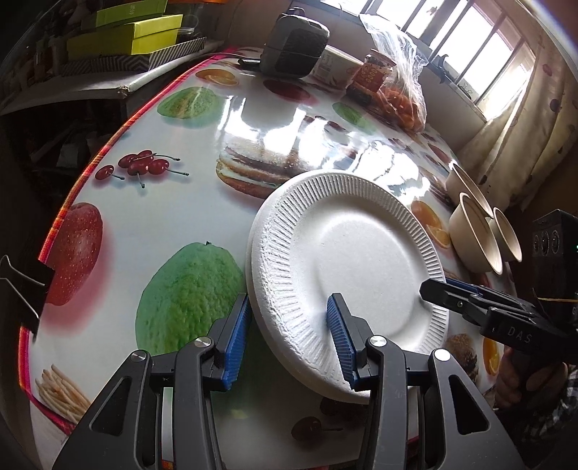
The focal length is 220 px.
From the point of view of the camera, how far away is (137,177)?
0.141 m

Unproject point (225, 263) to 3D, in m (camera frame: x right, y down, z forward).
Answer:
(-0.039, 0.013, 0.136)

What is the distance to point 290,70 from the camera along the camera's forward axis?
31.8cm

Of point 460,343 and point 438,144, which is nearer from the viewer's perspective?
point 460,343

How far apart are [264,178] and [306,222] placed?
66 millimetres

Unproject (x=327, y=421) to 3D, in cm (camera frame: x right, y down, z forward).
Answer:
(2.5, 11.2, 10.3)

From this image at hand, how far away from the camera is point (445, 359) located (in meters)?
0.058

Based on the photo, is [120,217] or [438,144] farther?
[438,144]

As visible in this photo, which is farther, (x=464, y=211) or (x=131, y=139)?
(x=464, y=211)

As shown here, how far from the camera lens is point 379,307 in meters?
0.142

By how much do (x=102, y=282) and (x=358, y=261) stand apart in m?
0.174

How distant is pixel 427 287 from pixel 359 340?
0.112 metres

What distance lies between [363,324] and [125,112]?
449 mm

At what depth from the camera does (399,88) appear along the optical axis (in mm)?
385

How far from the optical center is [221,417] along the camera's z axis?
8.9 centimetres

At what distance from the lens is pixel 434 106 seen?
564 millimetres

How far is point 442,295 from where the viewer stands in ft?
0.458

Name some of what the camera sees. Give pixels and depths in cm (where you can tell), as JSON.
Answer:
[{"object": "red-labelled jar", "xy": [372, 76], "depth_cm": 34.2}, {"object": "black appliance", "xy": [294, 43]}, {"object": "fruit-print table", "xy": [163, 217], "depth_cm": 13.5}, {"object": "binder clip", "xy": [22, 286]}]
